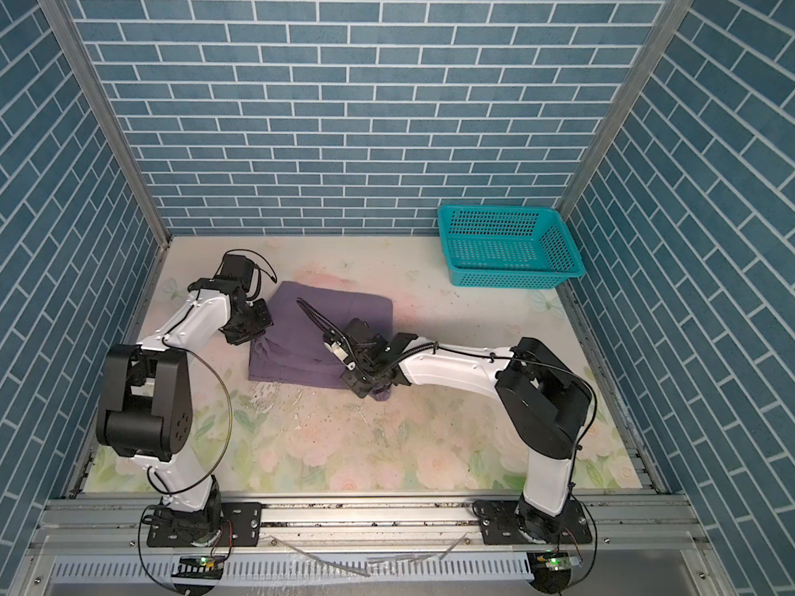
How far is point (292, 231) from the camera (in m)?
1.270
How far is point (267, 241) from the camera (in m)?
1.224
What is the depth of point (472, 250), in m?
1.208
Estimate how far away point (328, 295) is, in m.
1.135
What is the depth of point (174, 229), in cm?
125.3
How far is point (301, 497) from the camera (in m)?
0.789
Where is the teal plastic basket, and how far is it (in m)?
(504, 234), 1.228 m
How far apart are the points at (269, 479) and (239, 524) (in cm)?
9.0
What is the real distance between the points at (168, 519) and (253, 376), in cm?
31.5
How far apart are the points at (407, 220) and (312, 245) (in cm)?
30.0
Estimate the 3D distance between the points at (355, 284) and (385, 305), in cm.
10.7
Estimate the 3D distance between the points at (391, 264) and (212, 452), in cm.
66.4
